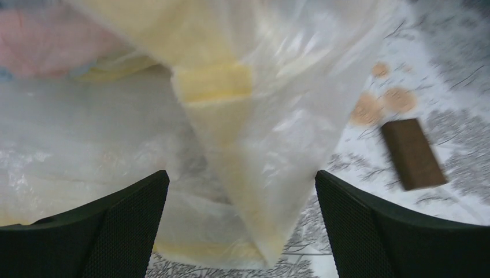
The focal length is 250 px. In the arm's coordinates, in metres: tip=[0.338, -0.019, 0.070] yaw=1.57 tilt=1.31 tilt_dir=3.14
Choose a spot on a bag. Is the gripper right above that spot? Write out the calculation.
Bag: at (87, 139)
Where the gripper would land: (242, 173)
Error right in the image ~ -0.136 m
Error up in the image ~ 0.046 m
Image right, in the arm's axes = (cos(yaw), sin(yaw)) = (cos(1.57), sin(1.57)) = (0.001, 1.000)
Image up, in the arm's axes = (-sin(yaw), cos(yaw)) = (-1.000, 0.001)
Move = error right * image right + error up * image up = -0.136 * (0.001, 1.000) + 0.046 * (-1.000, 0.001) = (-0.046, -0.136) m
Goal = tip + move = (0.338, -0.019) + (-0.046, -0.136) = (0.292, -0.155) m
Length of the move = sqrt((-0.046)**2 + (-0.136)**2) = 0.144 m
Lined up (within 0.02 m)? 0.144 >= 0.02, so no
